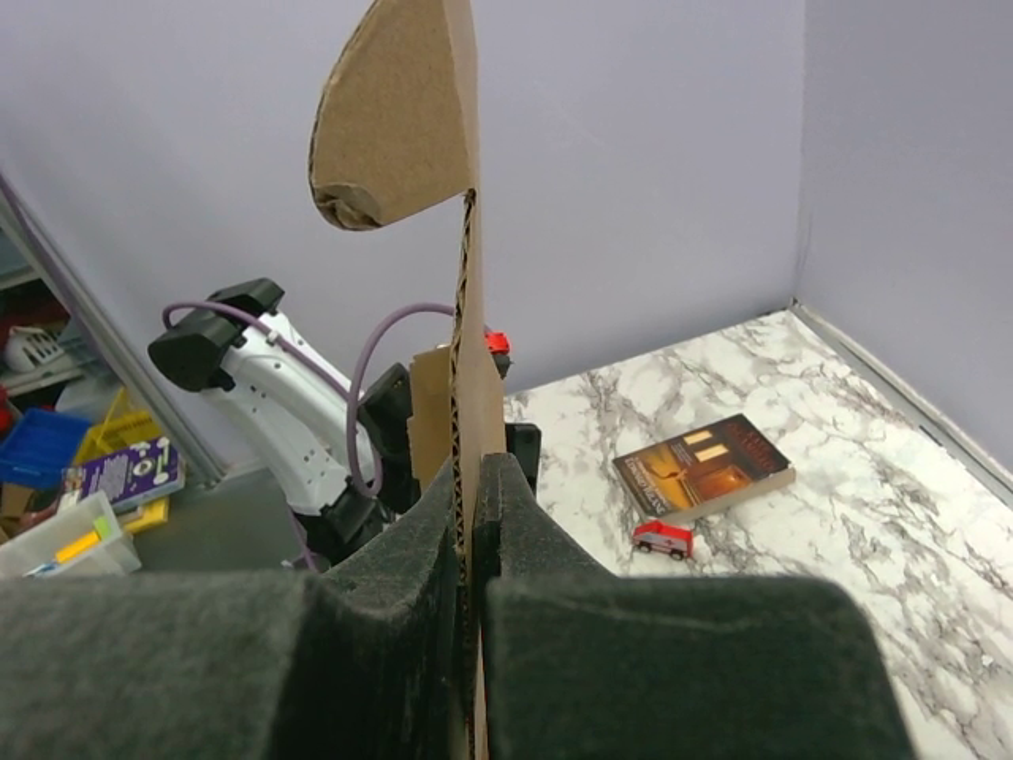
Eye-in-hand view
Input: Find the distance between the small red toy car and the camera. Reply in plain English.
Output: That's 73.3 centimeters.
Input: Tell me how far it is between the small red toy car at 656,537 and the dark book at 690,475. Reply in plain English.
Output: 11.2 centimeters
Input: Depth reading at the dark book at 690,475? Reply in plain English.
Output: 80.3 centimeters, roughly.
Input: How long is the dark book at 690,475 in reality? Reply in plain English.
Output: It measures roughly 19.5 centimeters.
